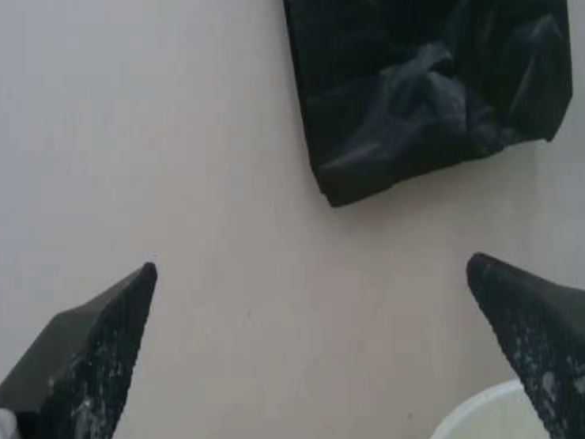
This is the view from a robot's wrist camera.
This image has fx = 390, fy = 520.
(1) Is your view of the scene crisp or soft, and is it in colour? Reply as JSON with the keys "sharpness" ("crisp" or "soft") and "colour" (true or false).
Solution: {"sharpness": "soft", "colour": true}
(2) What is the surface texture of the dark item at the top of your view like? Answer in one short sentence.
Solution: It looks wrinkled and slightly shiny, like thin plastic.
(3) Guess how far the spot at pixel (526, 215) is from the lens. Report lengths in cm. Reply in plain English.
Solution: Looks like 50.8cm.
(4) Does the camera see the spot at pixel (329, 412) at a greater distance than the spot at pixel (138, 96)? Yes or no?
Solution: yes
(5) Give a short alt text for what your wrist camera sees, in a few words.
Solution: Black plastic on a pale surface, gripper fingers below
